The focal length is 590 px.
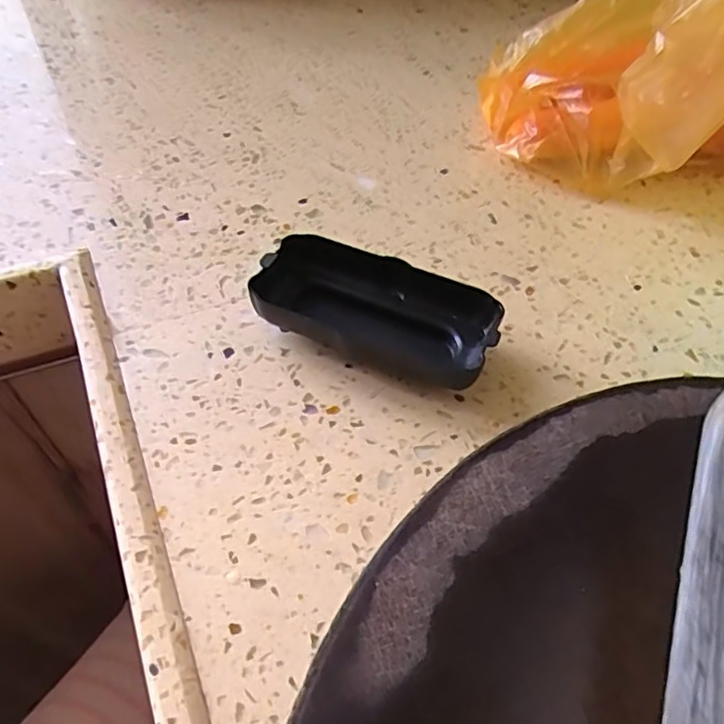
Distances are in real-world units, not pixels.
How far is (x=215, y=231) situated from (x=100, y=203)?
0.073 meters

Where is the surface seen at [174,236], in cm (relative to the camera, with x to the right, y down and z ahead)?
(-10.4, -7.0, 32.8)

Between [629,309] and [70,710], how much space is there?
0.477m

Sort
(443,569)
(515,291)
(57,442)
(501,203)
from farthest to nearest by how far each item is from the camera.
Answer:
(57,442), (501,203), (515,291), (443,569)

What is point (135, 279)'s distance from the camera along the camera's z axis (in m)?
0.308

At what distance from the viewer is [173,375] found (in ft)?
0.880

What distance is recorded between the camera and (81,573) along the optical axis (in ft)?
1.900

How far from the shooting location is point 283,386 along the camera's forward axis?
0.268 m

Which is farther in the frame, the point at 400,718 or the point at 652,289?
the point at 652,289

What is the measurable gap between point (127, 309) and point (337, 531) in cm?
15.7

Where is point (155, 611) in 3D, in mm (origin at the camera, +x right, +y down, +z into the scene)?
(-71, 85, 202)

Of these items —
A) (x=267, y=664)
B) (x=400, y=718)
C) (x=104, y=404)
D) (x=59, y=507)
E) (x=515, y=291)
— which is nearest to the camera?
(x=400, y=718)

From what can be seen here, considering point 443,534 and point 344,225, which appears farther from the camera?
point 344,225

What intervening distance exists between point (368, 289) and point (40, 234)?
0.186 metres

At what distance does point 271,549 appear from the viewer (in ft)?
0.727

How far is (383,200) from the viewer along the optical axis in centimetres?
35.6

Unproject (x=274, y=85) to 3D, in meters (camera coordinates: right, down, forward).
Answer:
(-0.064, -0.202, 0.431)

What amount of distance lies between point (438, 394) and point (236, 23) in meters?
0.402

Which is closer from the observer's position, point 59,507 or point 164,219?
point 164,219

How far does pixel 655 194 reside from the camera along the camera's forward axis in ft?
1.216

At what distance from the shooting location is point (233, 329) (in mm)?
288

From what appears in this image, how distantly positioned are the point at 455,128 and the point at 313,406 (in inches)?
9.74

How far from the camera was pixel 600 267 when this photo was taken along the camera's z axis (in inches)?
12.78
